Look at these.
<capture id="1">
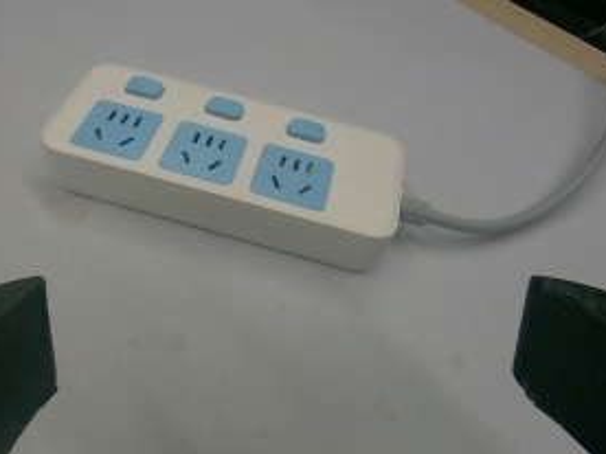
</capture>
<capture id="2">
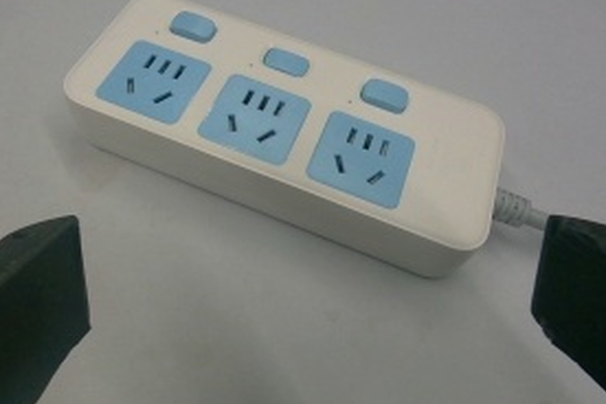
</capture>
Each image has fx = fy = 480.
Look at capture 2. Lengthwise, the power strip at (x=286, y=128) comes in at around 16.4 cm.
